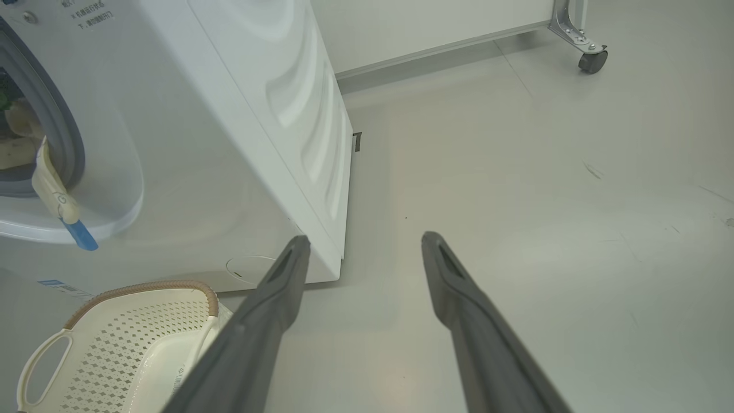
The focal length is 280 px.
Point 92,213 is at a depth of 36.2 cm.
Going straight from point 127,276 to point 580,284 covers 70.9 cm.
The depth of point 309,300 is 49.0 cm.
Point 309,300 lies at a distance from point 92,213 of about 33.2 cm.
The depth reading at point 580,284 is 39.5 cm.
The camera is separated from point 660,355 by 32.1 cm.
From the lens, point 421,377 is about 37.6 cm away.
